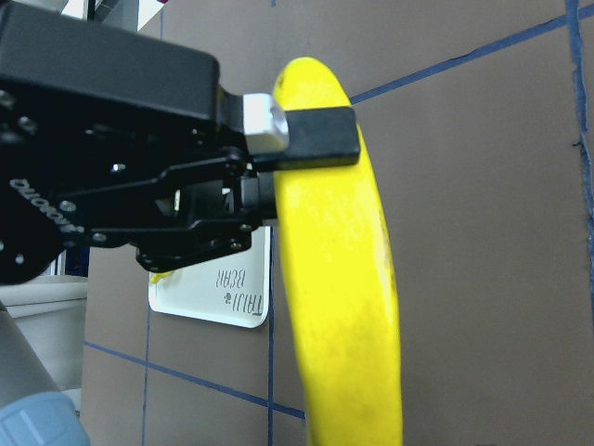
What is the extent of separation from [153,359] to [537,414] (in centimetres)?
72.1

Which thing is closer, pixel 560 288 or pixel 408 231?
pixel 560 288

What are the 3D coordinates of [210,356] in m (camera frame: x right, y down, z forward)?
(-0.148, 0.227, 0.722)

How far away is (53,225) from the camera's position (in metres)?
0.174

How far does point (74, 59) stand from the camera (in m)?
0.118

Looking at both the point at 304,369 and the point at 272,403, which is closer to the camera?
the point at 304,369

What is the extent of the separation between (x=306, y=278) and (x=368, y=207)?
3.6cm

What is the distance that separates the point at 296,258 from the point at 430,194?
1.055ft

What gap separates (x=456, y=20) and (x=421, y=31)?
4.0cm

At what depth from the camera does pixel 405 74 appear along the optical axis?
48.7 centimetres

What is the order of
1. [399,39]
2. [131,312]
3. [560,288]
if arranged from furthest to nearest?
[131,312] → [399,39] → [560,288]

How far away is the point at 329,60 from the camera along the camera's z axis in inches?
22.80

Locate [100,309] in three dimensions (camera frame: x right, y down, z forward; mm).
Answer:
(-511, 229, 1111)

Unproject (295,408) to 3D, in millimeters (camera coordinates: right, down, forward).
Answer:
(-3, 246, 566)

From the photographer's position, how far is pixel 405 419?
0.447 meters

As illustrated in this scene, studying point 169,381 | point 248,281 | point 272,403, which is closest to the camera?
point 272,403

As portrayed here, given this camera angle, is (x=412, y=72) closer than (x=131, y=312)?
Yes

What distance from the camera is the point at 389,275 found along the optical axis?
160 millimetres

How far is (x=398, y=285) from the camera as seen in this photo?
0.468 m

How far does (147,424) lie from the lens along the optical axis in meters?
0.864

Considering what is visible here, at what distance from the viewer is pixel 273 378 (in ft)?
1.979

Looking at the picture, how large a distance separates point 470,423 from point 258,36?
0.621 metres

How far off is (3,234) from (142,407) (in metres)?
0.843
